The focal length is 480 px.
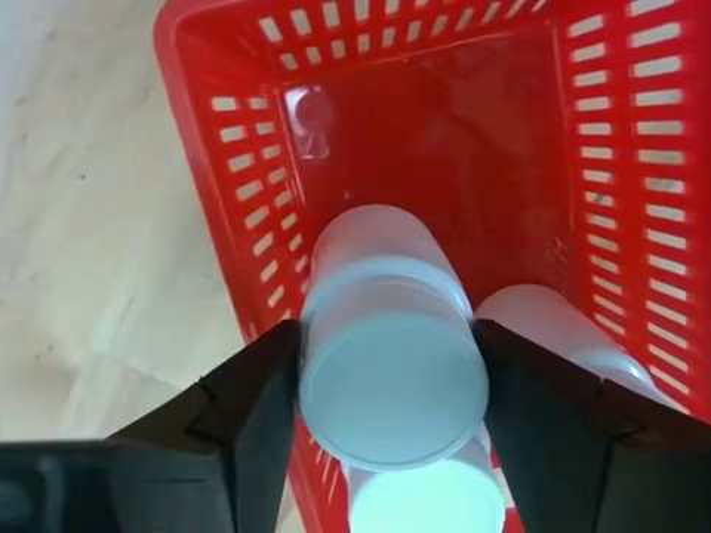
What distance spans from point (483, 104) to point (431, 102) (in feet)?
0.053

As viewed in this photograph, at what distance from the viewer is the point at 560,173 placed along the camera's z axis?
0.157 meters

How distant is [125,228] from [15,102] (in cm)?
5.1

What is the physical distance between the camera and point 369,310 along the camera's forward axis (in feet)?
0.299

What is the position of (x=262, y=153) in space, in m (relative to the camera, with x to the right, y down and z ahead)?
(-0.028, -0.034, 0.144)

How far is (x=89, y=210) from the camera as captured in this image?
0.528 ft

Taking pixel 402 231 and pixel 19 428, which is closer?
pixel 402 231

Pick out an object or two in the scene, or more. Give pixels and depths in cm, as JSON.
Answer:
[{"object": "cap", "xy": [323, 333], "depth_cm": 9.3}]

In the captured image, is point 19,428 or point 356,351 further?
point 19,428

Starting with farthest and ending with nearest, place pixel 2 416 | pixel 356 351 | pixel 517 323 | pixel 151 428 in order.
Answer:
pixel 2 416 → pixel 517 323 → pixel 356 351 → pixel 151 428

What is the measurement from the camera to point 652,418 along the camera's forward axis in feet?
0.205

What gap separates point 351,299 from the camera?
0.319 feet

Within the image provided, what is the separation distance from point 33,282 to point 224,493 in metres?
0.147

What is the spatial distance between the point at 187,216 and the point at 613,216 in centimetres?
13.8

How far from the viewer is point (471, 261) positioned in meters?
0.165

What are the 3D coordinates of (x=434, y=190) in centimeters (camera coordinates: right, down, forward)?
(2.6, -2.5, 15.8)

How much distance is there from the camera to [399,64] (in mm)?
148

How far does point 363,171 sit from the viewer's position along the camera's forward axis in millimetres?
157
